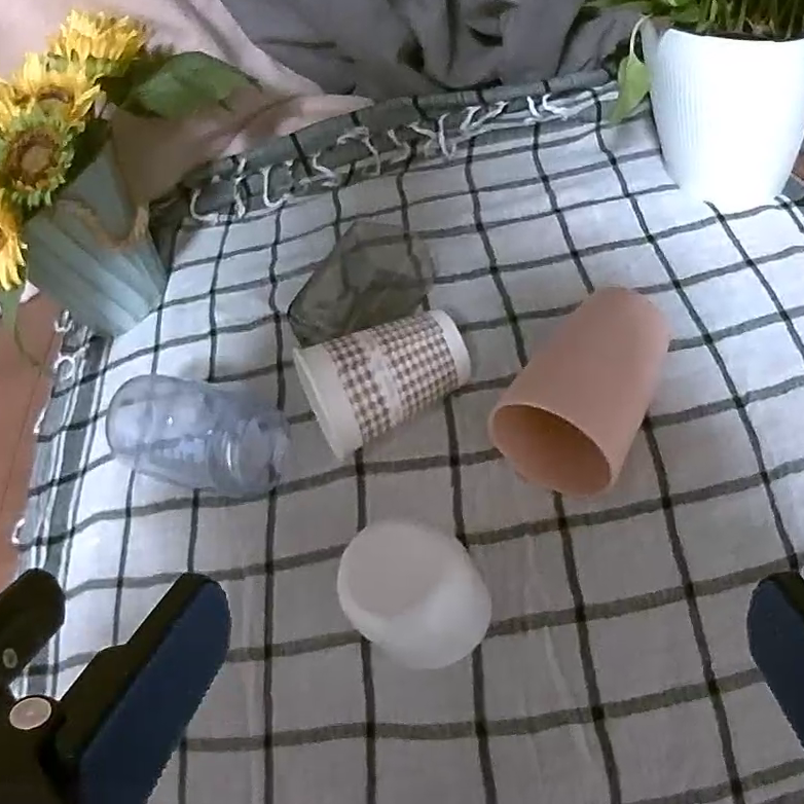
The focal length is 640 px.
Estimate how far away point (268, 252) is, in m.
0.546
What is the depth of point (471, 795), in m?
0.267
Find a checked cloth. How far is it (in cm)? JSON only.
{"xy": [612, 744], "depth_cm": 27.1}
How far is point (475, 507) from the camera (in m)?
0.364
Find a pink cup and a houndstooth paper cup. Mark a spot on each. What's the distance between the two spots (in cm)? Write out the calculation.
Pink cup: at (567, 458), depth ≈ 36.2 cm
Houndstooth paper cup: at (366, 382), depth ≈ 35.5 cm
Difference in the image plane ≈ 12.2 cm
Depth difference = 36.2 − 35.5 = 0.7 cm
Distance = √(difference in the image plane² + depth difference²) = √(12.2² + 0.7²) = 12.2 cm
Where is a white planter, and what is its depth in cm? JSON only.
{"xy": [732, 104], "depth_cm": 38.9}
